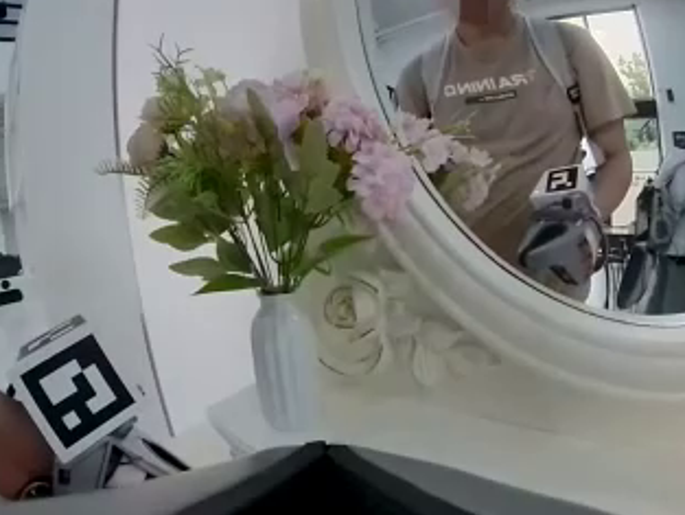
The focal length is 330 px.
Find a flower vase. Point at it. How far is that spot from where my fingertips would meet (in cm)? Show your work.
Where the fingertips would meet: pixel (307, 441), depth ≈ 10.7 cm
Flower vase: pixel (285, 340), depth ≈ 26.8 cm
Forward = object depth − fingertip depth = 26.8 − 10.7 = 16.1 cm
Right of the fingertips ≈ -2.8 cm
Down from the fingertips ≈ -0.7 cm
Straight-line distance = √(forward² + right² + down²) = √(16.1² + (-2.8)² + (-0.7)²) = 16.4 cm
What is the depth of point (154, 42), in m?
0.556
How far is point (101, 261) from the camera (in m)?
0.748
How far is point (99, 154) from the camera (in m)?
0.716
